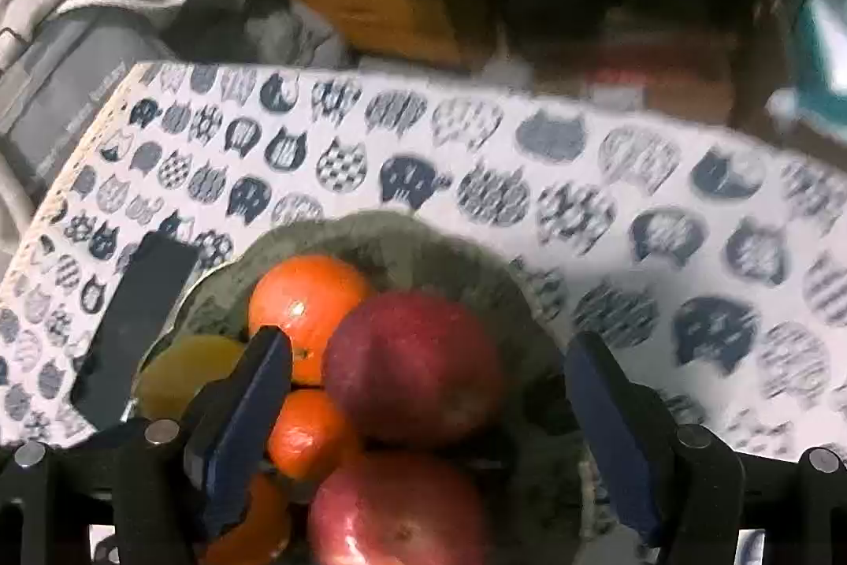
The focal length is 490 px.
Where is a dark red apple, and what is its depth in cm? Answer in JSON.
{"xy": [413, 367], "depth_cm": 17.6}
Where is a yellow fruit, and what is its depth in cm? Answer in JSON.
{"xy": [198, 360], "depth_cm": 21.2}
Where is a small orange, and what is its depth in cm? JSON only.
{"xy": [250, 545], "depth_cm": 17.4}
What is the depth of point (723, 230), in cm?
20.2
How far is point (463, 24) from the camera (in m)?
0.72
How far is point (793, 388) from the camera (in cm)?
15.8
